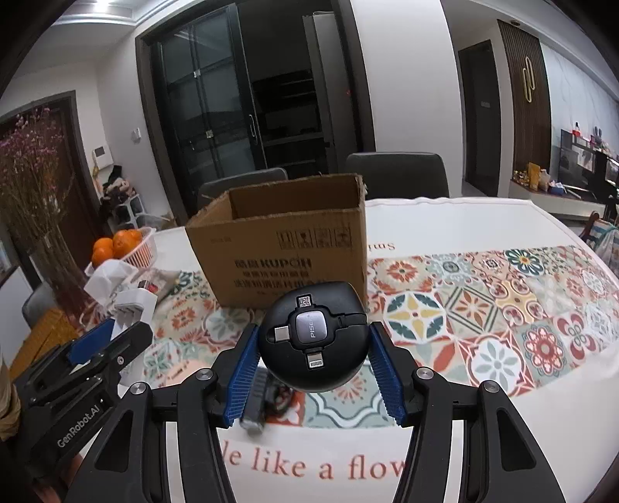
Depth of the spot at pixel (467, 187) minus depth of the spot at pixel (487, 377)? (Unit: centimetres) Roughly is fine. 253
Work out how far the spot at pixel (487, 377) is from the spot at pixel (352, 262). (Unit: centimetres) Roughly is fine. 21
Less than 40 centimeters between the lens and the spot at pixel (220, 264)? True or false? True
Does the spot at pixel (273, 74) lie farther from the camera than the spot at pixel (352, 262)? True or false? True
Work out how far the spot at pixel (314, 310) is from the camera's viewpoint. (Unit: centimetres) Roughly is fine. 11
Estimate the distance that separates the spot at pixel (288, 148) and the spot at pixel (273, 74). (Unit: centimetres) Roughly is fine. 117
